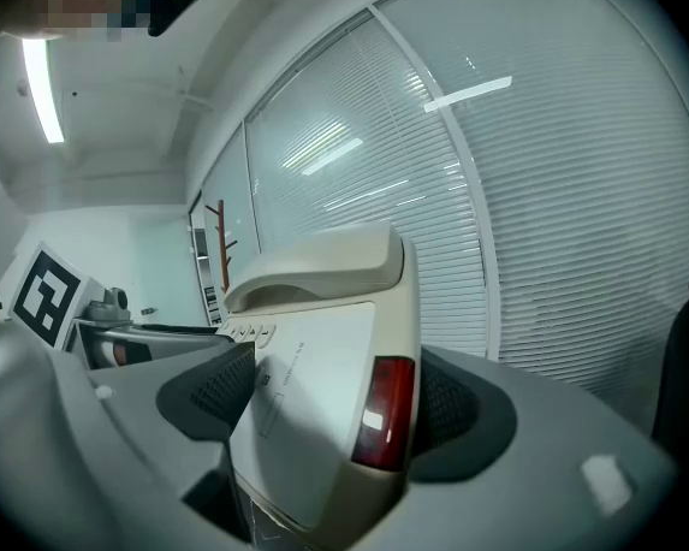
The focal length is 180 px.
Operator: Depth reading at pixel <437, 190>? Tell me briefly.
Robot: Estimated at 509 mm.
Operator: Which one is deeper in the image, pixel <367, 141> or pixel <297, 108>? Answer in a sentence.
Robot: Pixel <297, 108> is deeper.
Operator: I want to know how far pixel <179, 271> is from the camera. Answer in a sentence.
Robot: That's 2040 mm.
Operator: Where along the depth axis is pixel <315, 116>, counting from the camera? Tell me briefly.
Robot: Somewhere near 665 mm.
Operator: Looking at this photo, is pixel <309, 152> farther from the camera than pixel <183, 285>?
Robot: no
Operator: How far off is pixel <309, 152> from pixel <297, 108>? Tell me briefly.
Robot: Estimated: 299 mm.
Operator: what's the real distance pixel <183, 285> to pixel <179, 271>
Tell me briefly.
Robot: Roughly 217 mm in a straight line.
